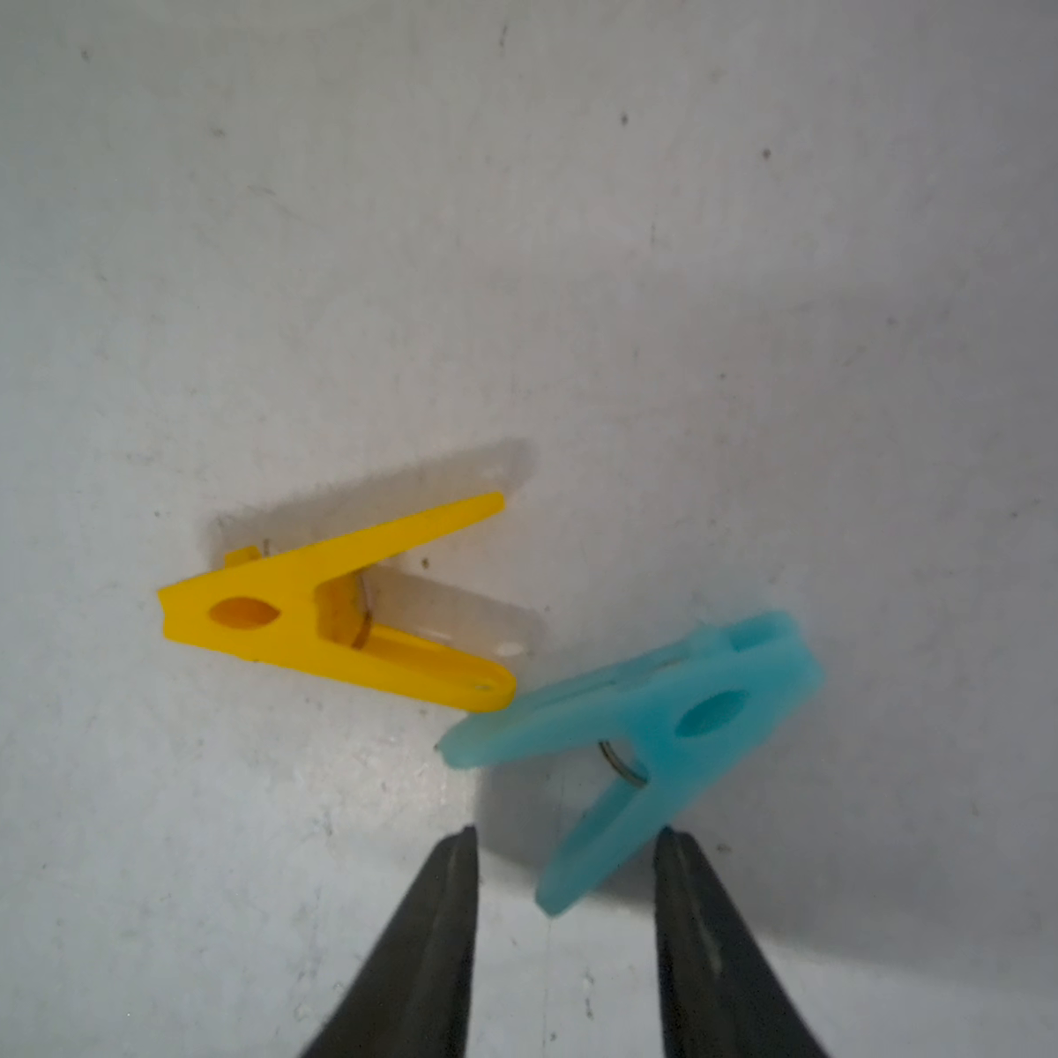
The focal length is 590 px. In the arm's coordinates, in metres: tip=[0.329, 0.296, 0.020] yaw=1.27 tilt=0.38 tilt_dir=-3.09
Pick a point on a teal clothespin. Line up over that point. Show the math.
Teal clothespin: at (659, 733)
Going straight down, the gripper lands at: (576, 855)
Gap right in the image ≈ 0.013 m
Gap up in the image ≈ 0.022 m
Image right, in the arm's axes = (cos(yaw), sin(yaw)) = (cos(1.27), sin(1.27)) = (0.296, 0.955)
Image up, in the arm's axes = (-sin(yaw), cos(yaw)) = (-0.955, 0.296)
Move = gap right × image right + gap up × image up = 0.013 × (0.296, 0.955) + 0.022 × (-0.955, 0.296) = (-0.017, 0.019) m
Goal = tip + move = (0.329, 0.296) + (-0.017, 0.019) = (0.312, 0.315) m
Distance to move = √((-0.017)² + 0.019²) = 0.025 m
Lined up to begin with (within 0.02 m)? 0.025 ≥ 0.02, so no
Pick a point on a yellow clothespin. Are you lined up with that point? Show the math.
Yellow clothespin: at (337, 614)
Going straight down, the gripper lands at: (576, 855)
Gap right in the image ≈ -0.036 m
Gap up in the image ≈ 0.038 m
Image right, in the arm's axes = (cos(yaw), sin(yaw)) = (cos(1.27), sin(1.27)) = (0.296, 0.955)
Image up, in the arm's axes = (-sin(yaw), cos(yaw)) = (-0.955, 0.296)
Move = gap right × image right + gap up × image up = -0.036 × (0.296, 0.955) + 0.038 × (-0.955, 0.296) = (-0.047, -0.023) m
Goal = tip + move = (0.329, 0.296) + (-0.047, -0.023) = (0.282, 0.273) m
Distance to move = √((-0.047)² + (-0.023)²) = 0.052 m
Lined up (within 0.02 m)? 0.052 ≥ 0.02, so no
